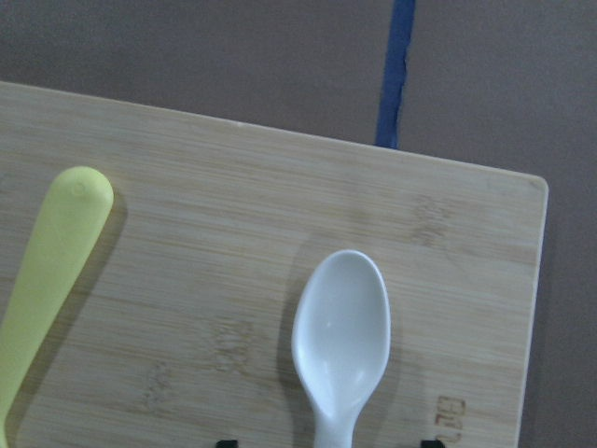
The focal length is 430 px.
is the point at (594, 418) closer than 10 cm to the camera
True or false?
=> false
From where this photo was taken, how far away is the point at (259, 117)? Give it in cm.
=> It's 18.1 cm away.
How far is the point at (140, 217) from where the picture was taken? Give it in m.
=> Roughly 0.160 m.
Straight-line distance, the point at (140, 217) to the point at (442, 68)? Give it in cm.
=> Roughly 13.7 cm.
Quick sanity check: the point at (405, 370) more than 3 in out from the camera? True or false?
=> true
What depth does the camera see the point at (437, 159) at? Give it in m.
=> The depth is 0.163 m.
